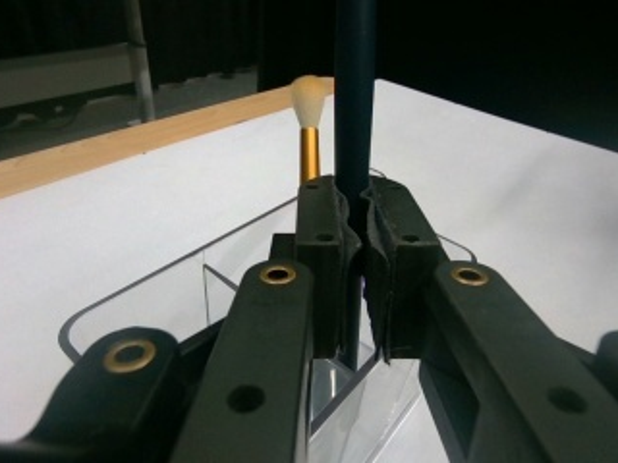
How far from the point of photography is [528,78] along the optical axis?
0.832 m

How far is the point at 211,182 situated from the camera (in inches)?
13.86

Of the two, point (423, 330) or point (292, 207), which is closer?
point (423, 330)

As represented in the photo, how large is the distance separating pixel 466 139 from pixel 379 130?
3.96 inches

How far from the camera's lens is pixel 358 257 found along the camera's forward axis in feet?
0.308

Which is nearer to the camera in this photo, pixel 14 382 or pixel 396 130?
pixel 14 382

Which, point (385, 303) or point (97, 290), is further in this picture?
point (97, 290)

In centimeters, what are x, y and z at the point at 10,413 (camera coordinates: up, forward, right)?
(-7.9, 18.3, -12.8)

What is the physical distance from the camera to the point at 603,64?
0.733m

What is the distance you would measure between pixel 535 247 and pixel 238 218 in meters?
0.228

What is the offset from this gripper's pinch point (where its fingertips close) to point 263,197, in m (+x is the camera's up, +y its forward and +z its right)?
(0.023, 0.234, -0.044)

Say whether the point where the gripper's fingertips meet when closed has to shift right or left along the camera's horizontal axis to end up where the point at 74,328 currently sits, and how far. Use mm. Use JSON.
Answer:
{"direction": "left", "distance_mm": 63}

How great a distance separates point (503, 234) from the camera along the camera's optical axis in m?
0.328

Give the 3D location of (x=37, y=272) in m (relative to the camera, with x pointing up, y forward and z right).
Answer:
(-0.025, 0.251, -0.161)

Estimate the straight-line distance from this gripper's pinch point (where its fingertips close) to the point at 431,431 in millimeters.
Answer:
137

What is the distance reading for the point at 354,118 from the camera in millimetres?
93

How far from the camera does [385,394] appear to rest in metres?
0.125

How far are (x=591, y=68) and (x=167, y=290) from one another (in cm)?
89.6

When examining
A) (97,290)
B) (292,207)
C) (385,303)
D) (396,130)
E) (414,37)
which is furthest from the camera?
(414,37)

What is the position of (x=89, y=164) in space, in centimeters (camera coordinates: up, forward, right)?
(6.1, 39.0, -20.2)

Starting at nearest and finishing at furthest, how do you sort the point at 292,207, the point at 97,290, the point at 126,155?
1. the point at 292,207
2. the point at 97,290
3. the point at 126,155

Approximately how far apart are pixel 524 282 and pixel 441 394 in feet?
0.792

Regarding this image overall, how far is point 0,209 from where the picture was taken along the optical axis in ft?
0.978

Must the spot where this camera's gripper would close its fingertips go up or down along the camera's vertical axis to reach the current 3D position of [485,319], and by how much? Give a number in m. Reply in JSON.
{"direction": "down", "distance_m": 0.018}

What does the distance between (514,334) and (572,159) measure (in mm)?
488

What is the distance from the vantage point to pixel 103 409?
49 mm

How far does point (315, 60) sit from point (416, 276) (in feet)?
4.430
